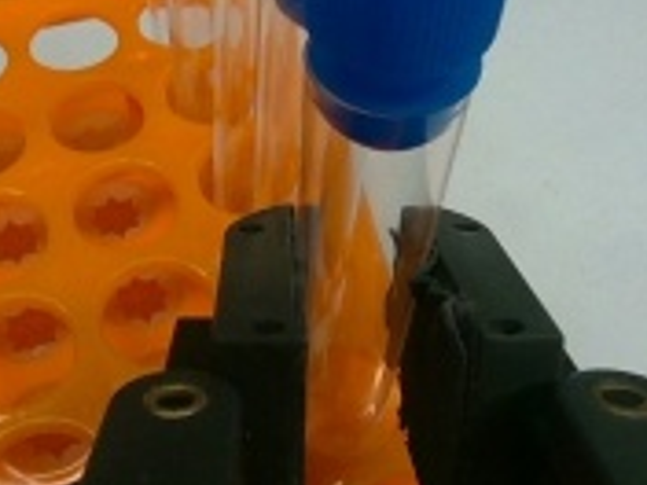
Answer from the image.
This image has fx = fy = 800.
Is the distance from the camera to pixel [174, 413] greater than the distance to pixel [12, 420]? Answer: nope
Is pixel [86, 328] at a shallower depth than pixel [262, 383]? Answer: nope
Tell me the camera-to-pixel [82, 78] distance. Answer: roughly 15.4 cm
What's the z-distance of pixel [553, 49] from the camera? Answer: roughly 24.2 cm
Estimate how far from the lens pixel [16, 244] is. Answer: roughly 14.0 cm
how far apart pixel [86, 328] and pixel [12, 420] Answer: roughly 1.8 cm
